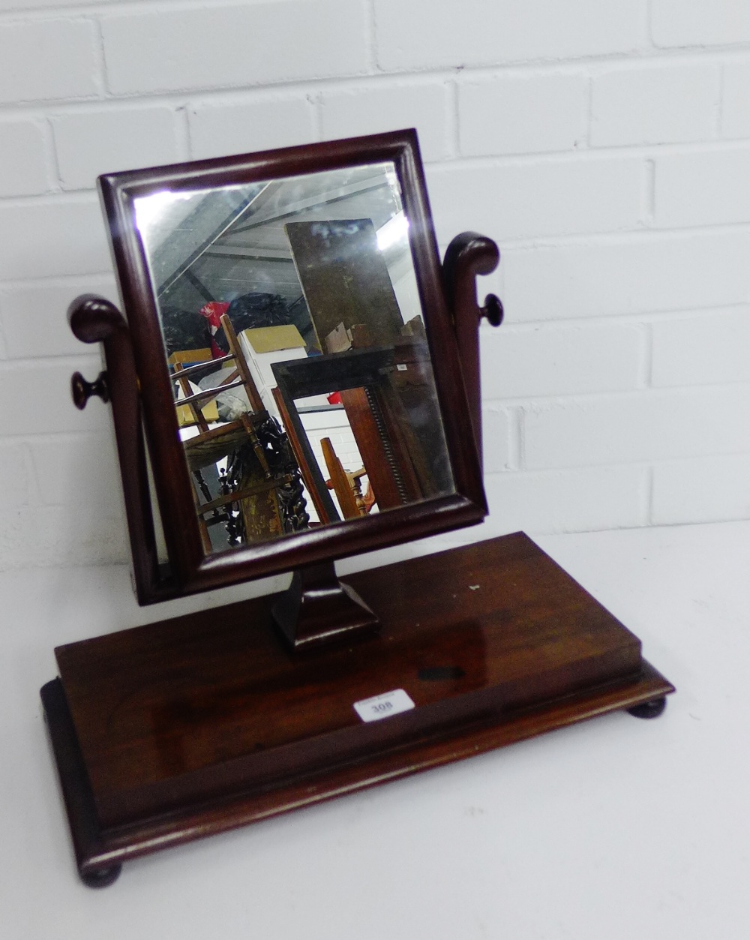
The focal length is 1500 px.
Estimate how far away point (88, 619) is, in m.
1.294
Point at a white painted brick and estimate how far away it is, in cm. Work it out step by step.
Position in the image: (535, 196)
Edge pixels: (430, 202), (639, 193)
Apparent span = sqrt((639 - 430)**2 + (202 - 193)**2) = 209 px
True span ~ 17.6 cm
Depth = focal length * true span / apparent span = 1500 * 17.6 / 209 = 126.3 cm
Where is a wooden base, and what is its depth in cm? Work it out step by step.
Position in the image: (300, 716)
Edge pixels: (60, 768), (624, 627)
Apparent span = sqrt((624 - 60)**2 + (768 - 627)**2) = 581 px
True span ~ 41.5 cm
Depth = focal length * true span / apparent span = 1500 * 41.5 / 581 = 107.1 cm
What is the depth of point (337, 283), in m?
1.057
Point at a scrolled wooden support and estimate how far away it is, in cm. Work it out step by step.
Position in the image: (127, 430)
Edge pixels: (93, 294), (158, 599)
Apparent span = sqrt((158 - 93)**2 + (599 - 294)**2) = 312 px
True span ~ 20.9 cm
Depth = focal length * true span / apparent span = 1500 * 20.9 / 312 = 100.5 cm
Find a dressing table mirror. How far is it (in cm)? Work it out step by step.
Position in the image: (301, 475)
Edge pixels: (296, 148), (313, 802)
Apparent span = sqrt((313 - 296)**2 + (802 - 148)**2) = 654 px
True span ~ 46.2 cm
Depth = focal length * true span / apparent span = 1500 * 46.2 / 654 = 106.0 cm
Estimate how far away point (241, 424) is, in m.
1.046
